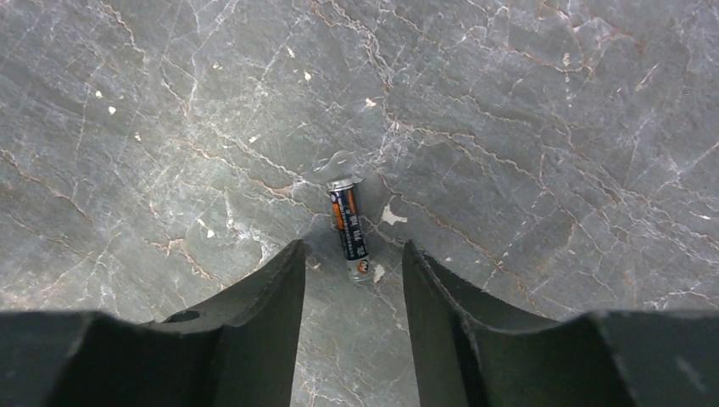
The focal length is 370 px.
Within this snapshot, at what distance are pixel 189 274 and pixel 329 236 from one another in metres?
0.062

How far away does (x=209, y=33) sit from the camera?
137 millimetres

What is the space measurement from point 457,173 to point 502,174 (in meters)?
0.019

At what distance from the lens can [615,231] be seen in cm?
15.6

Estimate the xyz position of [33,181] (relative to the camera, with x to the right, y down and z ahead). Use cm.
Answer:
(-13.1, -0.9, 14.6)

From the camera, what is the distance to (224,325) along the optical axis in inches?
2.54

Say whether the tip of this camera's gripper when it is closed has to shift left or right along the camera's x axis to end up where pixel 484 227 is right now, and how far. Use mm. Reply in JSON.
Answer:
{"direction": "right", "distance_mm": 55}

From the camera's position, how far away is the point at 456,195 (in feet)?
0.496

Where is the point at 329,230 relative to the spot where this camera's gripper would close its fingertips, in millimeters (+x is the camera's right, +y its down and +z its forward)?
(-10, -6, 3)

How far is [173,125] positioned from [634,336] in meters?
0.154

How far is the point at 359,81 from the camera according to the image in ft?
0.465

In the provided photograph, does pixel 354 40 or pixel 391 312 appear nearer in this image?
pixel 354 40

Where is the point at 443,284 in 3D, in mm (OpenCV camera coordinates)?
(22, 21, 96)

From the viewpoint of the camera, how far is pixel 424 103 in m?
0.144

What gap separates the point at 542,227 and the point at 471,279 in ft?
0.121

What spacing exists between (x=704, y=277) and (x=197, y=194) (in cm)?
22.2

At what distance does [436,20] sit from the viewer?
0.453ft

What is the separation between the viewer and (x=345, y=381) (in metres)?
0.166

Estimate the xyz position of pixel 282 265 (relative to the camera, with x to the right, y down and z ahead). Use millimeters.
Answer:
(-23, 18, 111)

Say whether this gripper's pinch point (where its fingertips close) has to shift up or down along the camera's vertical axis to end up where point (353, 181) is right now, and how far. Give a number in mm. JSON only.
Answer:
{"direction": "up", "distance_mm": 26}

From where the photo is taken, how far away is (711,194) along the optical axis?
154 millimetres

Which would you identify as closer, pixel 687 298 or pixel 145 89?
pixel 145 89

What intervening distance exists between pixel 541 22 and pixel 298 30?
0.093 m

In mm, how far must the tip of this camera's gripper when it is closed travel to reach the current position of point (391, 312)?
36
